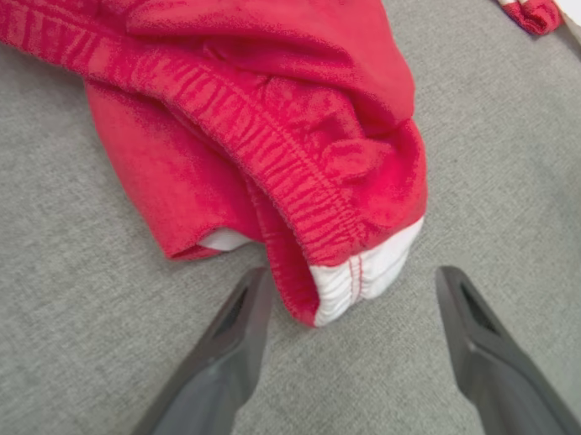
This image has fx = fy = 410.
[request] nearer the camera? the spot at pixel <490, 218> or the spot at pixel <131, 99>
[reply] the spot at pixel <131, 99>
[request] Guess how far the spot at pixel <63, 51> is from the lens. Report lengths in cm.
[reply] approx. 13.7cm
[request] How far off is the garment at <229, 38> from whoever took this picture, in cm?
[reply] approx. 12.7cm
